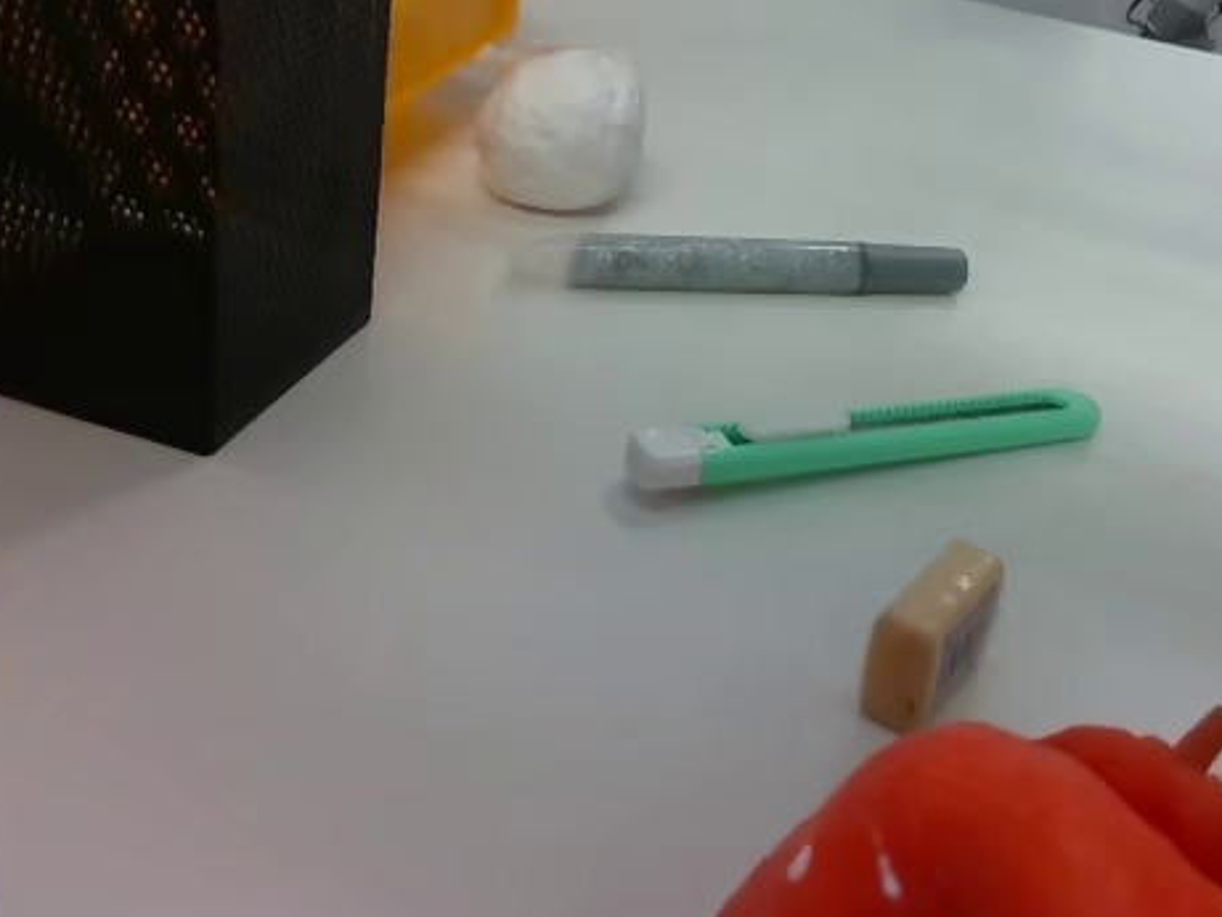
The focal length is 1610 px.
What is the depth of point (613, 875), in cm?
25.3
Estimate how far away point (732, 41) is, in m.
0.66
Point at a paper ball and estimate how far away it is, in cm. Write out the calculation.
Position in the image: (560, 125)
Edge pixels: (475, 131), (642, 131)
Apparent size = 642 − 475 = 167 px
Actual size ≈ 4.8 cm
Distance from the camera = focal length × actual size ÷ apparent size = 1610 × 4.8 ÷ 167 = 46.3 cm
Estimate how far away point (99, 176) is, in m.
0.31
